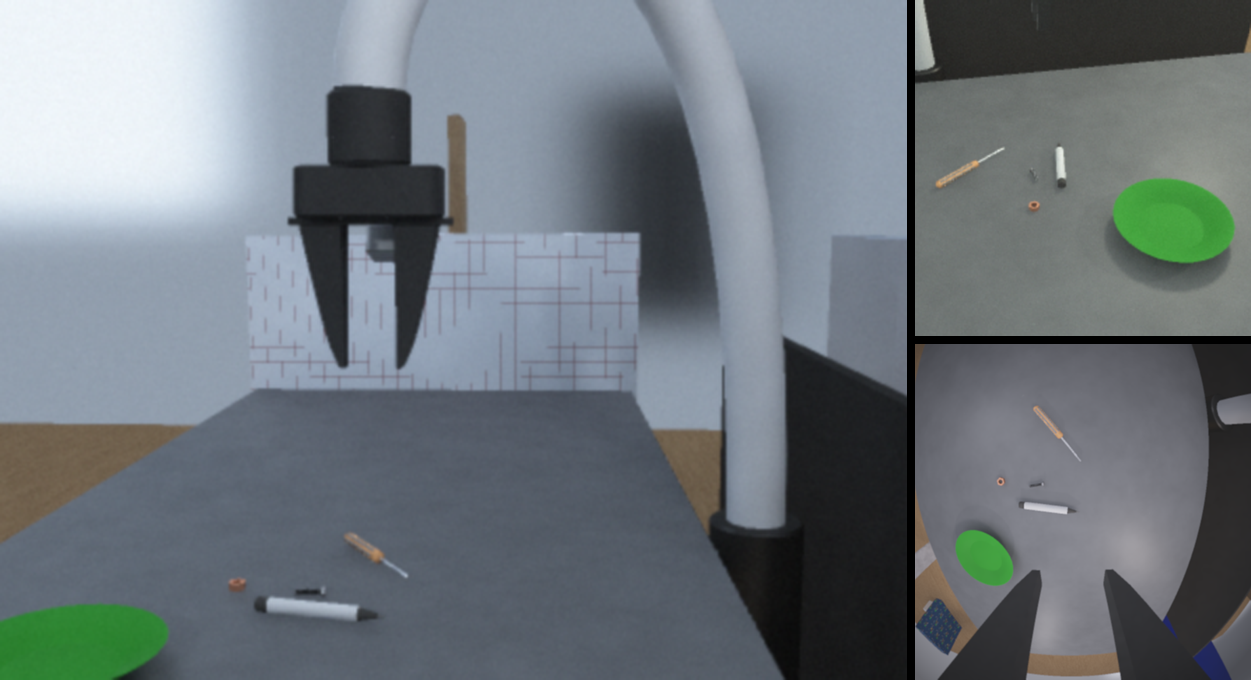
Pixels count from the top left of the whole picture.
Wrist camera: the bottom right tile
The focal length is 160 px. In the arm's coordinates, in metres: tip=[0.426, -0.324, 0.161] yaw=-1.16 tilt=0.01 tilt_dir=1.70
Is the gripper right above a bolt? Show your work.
Bolt: at (1037, 485)
Spot straight below the gripper: (1073, 498)
Offset right in the image ≈ -0.060 m
Offset up in the image ≈ 0.027 m
Image right, in the arm's axes = (cos(yaw), sin(yaw)) = (cos(-1.16), sin(-1.16)) = (0.399, -0.917)
Image up, in the arm's axes = (-sin(yaw), cos(yaw)) = (0.917, 0.399)
Move = offset right × image right + offset up × image up = -0.060 × (0.399, -0.917) + 0.027 × (0.917, 0.399) = (0.001, 0.066) m
Target = tip + move = (0.426, -0.324) + (0.001, 0.066) = (0.427, -0.258) m
Distance to move = √(0.001² + 0.066²) = 0.066 m
Lined up (within 0.02 m)? 0.066 ≥ 0.02, so no
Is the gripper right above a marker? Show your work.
Marker: at (1046, 508)
Spot straight below the gripper: (1073, 498)
Offset right in the image ≈ -0.047 m
Offset up in the image ≈ -0.012 m
Image right, in the arm's axes = (cos(yaw), sin(yaw)) = (cos(-1.16), sin(-1.16)) = (0.399, -0.917)
Image up, in the arm's axes = (-sin(yaw), cos(yaw)) = (0.917, 0.399)
Move = offset right × image right + offset up × image up = -0.047 × (0.399, -0.917) + (-0.012) × (0.917, 0.399) = (-0.030, 0.038) m
Target = tip + move = (0.426, -0.324) + (-0.030, 0.038) = (0.396, -0.286) m
Distance to move = √((-0.030)² + 0.038²) = 0.048 m
Lined up (within 0.02 m)? 0.048 ≥ 0.02, so no
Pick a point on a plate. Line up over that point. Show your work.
Plate: at (983, 558)
Spot straight below the gripper: (1073, 498)
Offset right in the image ≈ -0.206 m
Offset up in the image ≈ -0.136 m
Image right, in the arm's axes = (cos(yaw), sin(yaw)) = (cos(-1.16), sin(-1.16)) = (0.399, -0.917)
Image up, in the arm's axes = (-sin(yaw), cos(yaw)) = (0.917, 0.399)
Move = offset right × image right + offset up × image up = -0.206 × (0.399, -0.917) + (-0.136) × (0.917, 0.399) = (-0.207, 0.135) m
Target = tip + move = (0.426, -0.324) + (-0.207, 0.135) = (0.219, -0.189) m
Distance to move = √((-0.207)² + 0.135²) = 0.247 m
Lined up already (within 0.02 m)? 0.247 ≥ 0.02, so no
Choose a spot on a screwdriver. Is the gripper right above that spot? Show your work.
Screwdriver: at (1051, 427)
Spot straight below the gripper: (1073, 498)
Offset right in the image ≈ -0.033 m
Offset up in the image ≈ 0.125 m
Image right, in the arm's axes = (cos(yaw), sin(yaw)) = (cos(-1.16), sin(-1.16)) = (0.399, -0.917)
Image up, in the arm's axes = (-sin(yaw), cos(yaw)) = (0.917, 0.399)
Move = offset right × image right + offset up × image up = -0.033 × (0.399, -0.917) + 0.125 × (0.917, 0.399) = (0.101, 0.080) m
Target = tip + move = (0.426, -0.324) + (0.101, 0.080) = (0.527, -0.244) m
Distance to move = √(0.101² + 0.080²) = 0.129 m
Lined up (within 0.02 m)? 0.129 ≥ 0.02, so no
